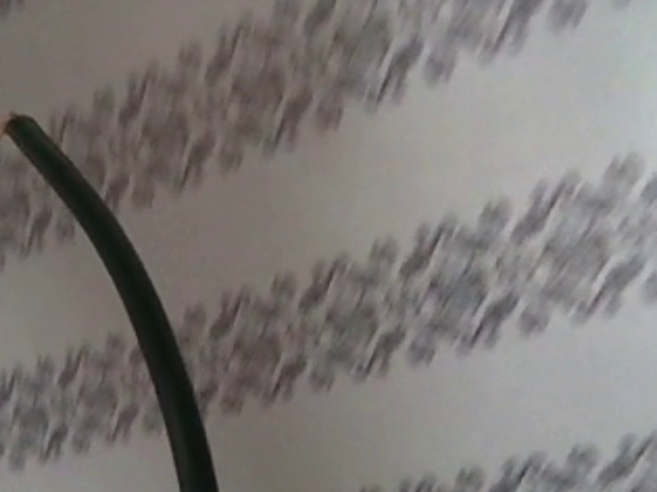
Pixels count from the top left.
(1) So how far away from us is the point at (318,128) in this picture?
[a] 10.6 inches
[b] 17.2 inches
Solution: b
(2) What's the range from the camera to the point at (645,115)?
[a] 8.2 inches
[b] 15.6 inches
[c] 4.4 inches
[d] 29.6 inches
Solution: b
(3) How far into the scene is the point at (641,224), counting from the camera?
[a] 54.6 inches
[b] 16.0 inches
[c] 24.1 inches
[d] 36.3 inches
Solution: b
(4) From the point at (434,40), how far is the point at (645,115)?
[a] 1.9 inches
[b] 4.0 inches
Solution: b
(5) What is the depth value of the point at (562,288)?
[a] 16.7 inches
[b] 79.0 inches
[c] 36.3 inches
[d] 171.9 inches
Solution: a
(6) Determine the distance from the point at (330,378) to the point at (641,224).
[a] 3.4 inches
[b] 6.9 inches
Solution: b
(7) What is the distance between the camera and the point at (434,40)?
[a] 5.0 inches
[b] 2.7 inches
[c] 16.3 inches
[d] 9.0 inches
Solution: c
